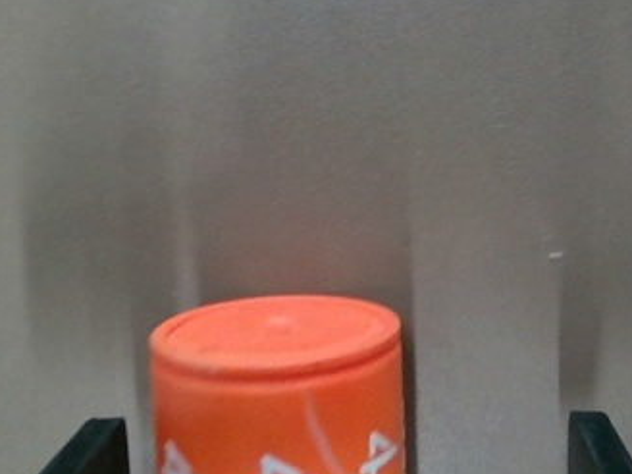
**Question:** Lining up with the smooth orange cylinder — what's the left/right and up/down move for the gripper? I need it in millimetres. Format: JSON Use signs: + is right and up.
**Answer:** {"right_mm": -7, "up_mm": 27}

